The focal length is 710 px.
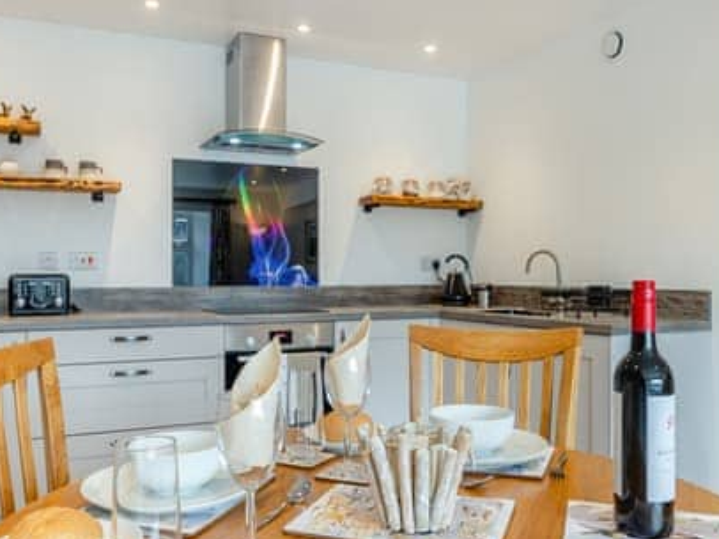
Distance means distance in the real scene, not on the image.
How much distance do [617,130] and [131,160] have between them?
8.05 ft

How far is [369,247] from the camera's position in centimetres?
434

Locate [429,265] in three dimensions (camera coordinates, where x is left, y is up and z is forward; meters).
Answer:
(-0.44, 0.03, 4.51)

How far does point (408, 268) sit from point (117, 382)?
197cm

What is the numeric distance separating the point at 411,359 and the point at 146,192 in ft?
7.96

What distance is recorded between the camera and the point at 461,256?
457cm

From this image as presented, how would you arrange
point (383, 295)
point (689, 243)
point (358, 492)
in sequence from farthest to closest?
point (383, 295) > point (689, 243) > point (358, 492)

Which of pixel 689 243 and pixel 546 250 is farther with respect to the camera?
pixel 546 250

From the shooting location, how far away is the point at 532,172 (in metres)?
4.01

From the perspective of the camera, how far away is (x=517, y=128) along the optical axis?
413 cm

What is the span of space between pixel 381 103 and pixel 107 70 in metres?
1.59

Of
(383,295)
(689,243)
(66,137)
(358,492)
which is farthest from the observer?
(383,295)

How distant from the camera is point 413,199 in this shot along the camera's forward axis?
165 inches

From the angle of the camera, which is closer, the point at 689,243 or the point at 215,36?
the point at 689,243

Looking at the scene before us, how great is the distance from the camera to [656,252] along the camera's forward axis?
320 centimetres

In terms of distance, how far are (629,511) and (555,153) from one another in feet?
10.4

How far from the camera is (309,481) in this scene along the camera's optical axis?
118cm

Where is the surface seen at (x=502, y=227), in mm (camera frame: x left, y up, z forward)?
(-856, 251, 4266)

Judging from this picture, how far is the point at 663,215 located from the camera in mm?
3167

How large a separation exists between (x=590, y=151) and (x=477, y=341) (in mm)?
2211

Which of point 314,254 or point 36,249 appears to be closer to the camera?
point 36,249

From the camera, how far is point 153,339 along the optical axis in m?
3.16

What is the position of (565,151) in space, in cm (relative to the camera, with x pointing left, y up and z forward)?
(-110, 63, 376)
